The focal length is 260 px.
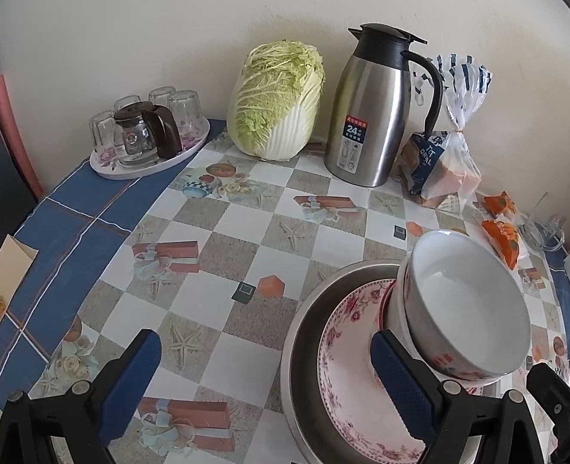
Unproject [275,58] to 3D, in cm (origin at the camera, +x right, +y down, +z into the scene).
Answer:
(-0.8, -25.6, 32.8)

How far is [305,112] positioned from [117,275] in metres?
0.36

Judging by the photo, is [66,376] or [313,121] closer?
[66,376]

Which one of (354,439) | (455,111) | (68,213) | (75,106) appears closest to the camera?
(354,439)

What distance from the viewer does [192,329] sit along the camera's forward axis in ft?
0.82

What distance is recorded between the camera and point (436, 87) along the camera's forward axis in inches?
11.64

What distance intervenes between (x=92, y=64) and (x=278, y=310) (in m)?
0.82

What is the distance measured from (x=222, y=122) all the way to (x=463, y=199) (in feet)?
1.74

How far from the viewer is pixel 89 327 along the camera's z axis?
231 mm

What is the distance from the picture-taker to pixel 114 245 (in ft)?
1.03

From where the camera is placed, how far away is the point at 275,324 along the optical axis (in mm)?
265

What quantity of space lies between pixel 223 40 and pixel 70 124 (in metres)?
0.67

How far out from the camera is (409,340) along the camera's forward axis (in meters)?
0.13

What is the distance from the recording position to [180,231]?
339mm

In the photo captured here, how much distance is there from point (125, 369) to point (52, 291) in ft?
1.06

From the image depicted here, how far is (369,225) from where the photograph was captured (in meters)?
0.38

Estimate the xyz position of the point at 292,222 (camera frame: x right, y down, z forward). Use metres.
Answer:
(0.010, -0.013, 0.365)

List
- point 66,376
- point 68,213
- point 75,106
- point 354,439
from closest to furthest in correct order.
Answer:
point 354,439
point 66,376
point 68,213
point 75,106

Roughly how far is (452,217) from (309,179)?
272mm

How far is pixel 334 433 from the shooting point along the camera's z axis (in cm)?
14.6

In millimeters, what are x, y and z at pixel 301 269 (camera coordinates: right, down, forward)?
(20, 45, 315)

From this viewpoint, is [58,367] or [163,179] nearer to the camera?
[58,367]

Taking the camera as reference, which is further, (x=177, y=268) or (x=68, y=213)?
(x=68, y=213)
